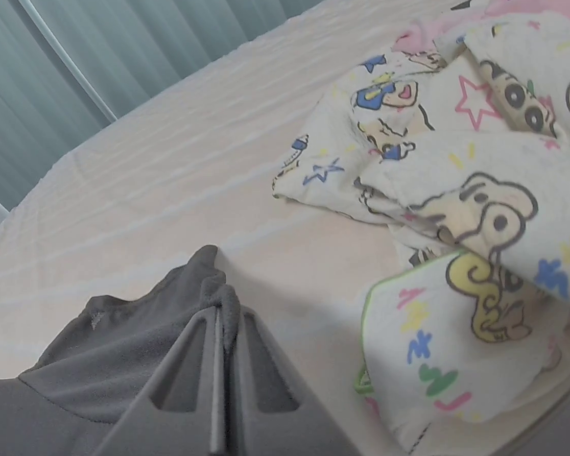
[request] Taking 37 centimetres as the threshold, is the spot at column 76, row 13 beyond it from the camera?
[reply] Yes
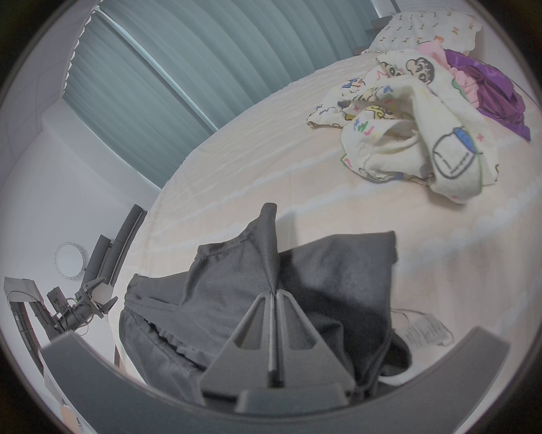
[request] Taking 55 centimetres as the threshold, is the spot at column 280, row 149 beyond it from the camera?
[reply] No
